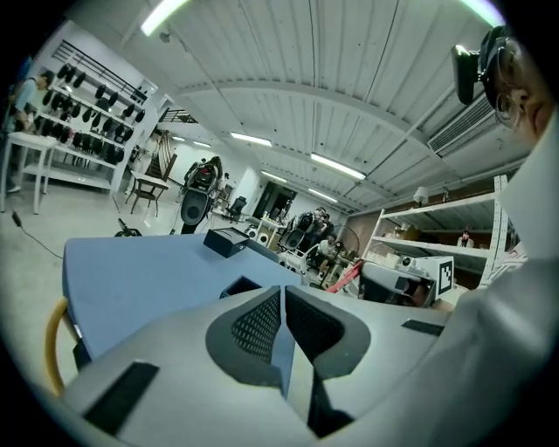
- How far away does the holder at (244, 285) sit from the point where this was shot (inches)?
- 11 inches.
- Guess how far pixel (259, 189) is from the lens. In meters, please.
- 4.76 meters.
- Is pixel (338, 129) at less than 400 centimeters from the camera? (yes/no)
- Yes.
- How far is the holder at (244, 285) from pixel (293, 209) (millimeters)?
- 4611 millimeters.
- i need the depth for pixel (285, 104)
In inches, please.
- 75 inches.
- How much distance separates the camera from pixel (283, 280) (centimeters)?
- 61 centimeters.
